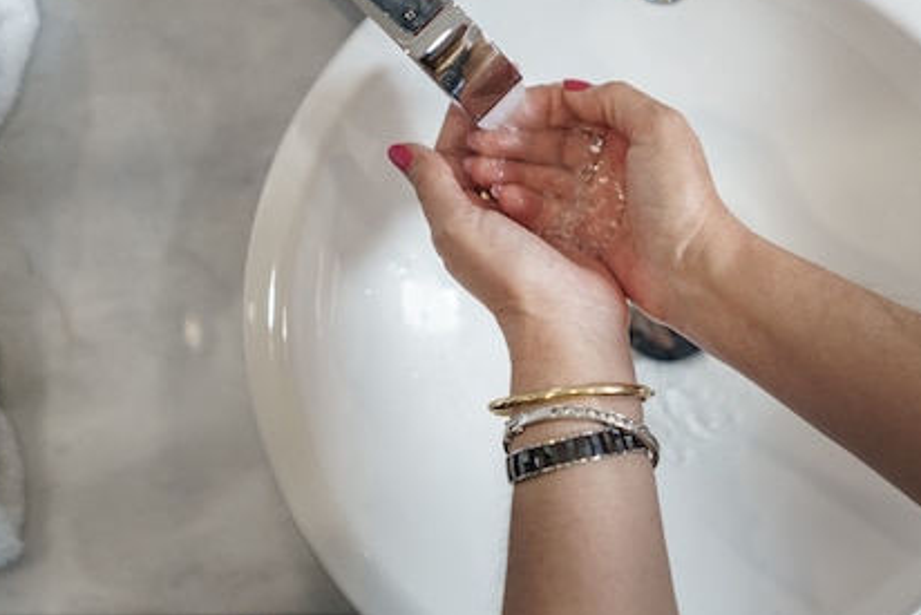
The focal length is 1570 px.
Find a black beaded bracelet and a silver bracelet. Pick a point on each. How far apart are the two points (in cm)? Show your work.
Black beaded bracelet: at (571, 452), depth ≈ 58.9 cm
Silver bracelet: at (582, 414), depth ≈ 60.0 cm
Gap across the image ≈ 1.3 cm
Depth gap = 60.0 − 58.9 = 1.1 cm
Total distance = √(gap across the image² + depth gap²) = √(1.3² + 1.1²) = 1.7 cm
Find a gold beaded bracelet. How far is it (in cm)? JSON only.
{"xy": [568, 394], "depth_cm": 60.5}
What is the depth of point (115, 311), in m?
0.730
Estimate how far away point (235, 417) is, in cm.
72.2
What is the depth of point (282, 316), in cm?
64.4
